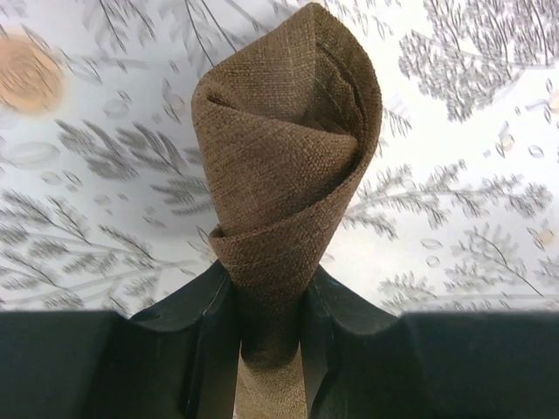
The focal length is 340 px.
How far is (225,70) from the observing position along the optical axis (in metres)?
0.104

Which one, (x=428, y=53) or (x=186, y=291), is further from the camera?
(x=428, y=53)

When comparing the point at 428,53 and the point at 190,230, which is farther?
the point at 190,230

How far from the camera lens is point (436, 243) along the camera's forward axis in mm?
175

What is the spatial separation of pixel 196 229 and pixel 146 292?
0.045 meters

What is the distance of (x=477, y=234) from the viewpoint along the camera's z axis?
6.91 inches

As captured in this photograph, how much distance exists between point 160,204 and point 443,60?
0.133 m

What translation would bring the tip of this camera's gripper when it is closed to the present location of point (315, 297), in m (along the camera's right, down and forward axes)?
(0.013, 0.004, -0.060)

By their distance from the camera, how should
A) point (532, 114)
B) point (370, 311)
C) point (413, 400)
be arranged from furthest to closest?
point (532, 114) > point (370, 311) > point (413, 400)

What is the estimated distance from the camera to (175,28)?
0.405ft

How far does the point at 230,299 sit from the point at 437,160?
0.116 meters

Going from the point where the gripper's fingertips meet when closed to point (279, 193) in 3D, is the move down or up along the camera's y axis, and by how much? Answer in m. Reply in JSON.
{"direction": "up", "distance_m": 0.023}

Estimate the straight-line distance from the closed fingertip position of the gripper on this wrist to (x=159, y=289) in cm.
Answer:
6.4

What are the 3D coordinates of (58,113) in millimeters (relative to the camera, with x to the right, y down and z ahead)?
(-83, -39, 132)

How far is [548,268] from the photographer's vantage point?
0.190 meters

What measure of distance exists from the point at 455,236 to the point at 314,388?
131mm

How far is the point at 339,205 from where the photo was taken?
0.329ft

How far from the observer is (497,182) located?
0.536ft

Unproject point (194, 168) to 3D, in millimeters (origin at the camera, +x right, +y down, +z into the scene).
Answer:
(-33, -19, 147)

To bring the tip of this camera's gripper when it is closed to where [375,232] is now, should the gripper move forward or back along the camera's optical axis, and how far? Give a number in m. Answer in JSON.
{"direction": "forward", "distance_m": 0.020}

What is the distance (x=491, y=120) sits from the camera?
15.0 centimetres

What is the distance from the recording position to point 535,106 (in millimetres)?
149

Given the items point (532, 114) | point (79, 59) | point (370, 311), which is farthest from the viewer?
point (532, 114)

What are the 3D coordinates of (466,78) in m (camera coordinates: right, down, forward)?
(0.081, -0.056, 0.141)

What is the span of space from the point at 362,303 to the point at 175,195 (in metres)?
0.097

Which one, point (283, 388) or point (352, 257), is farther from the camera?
point (352, 257)

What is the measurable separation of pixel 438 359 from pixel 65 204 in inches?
6.26
